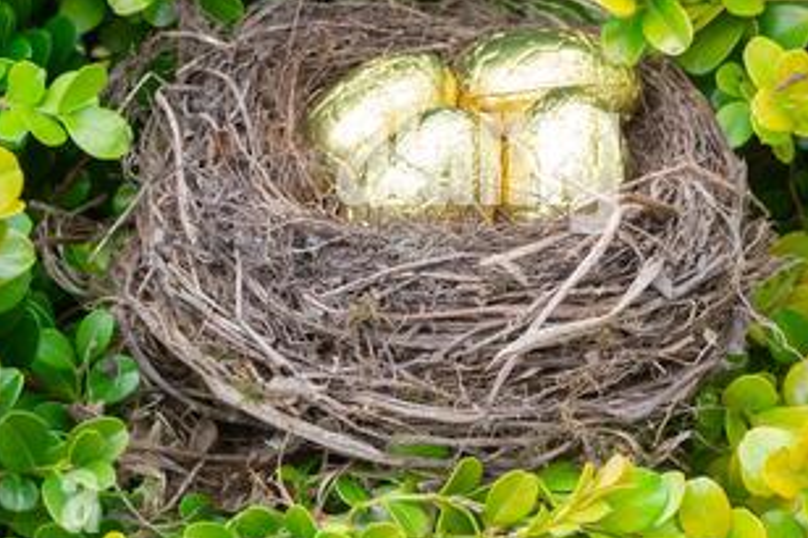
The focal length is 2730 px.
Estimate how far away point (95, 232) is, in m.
0.565
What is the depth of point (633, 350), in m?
0.523
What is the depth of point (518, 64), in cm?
57.9
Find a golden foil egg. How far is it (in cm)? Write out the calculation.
Location: (541, 72)
Opposite edges: (460, 69), (636, 74)
Apparent size = √((636 - 460)² + (74 - 69)²) = 176 px
True size ≈ 3.7 cm
Distance from the camera = focal length × true size / apparent size = 2730 × 3.7 / 176 = 57.4 cm
